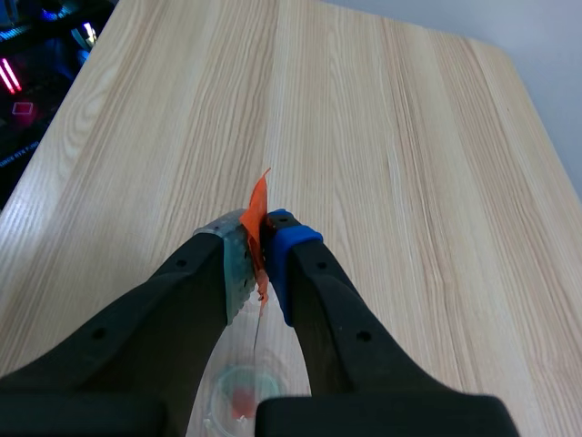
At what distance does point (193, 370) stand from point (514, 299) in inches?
13.66

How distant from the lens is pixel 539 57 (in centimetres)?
56.9

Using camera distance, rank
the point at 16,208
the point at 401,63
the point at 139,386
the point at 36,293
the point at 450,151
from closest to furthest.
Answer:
the point at 139,386, the point at 36,293, the point at 16,208, the point at 450,151, the point at 401,63

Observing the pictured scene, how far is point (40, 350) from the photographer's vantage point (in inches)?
9.42

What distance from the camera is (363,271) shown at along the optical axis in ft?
1.057

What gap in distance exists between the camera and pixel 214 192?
0.333 meters

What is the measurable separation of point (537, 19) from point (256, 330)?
2.048 ft

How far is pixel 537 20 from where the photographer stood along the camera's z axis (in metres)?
0.544

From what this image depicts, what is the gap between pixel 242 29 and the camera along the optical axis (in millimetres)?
471

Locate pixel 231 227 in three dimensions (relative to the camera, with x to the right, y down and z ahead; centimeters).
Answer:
(-2.0, 0.3, 10.9)

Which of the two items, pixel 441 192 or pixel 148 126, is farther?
pixel 441 192

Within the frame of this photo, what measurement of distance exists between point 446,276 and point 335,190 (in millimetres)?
136

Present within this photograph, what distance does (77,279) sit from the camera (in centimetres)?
26.8

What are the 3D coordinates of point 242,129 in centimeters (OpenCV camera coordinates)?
(-5.8, -9.2, 38.0)

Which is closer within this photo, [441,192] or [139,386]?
[139,386]

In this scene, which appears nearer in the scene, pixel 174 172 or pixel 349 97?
pixel 174 172

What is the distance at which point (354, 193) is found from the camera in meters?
0.367

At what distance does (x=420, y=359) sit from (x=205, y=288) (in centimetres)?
25.6

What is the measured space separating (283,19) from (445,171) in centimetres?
31.1

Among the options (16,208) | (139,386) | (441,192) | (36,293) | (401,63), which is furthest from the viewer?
(401,63)

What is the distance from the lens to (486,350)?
1.008 ft

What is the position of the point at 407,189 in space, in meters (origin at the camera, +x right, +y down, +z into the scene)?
(0.120, -0.029, 0.384)

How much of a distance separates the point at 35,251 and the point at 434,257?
0.344 m
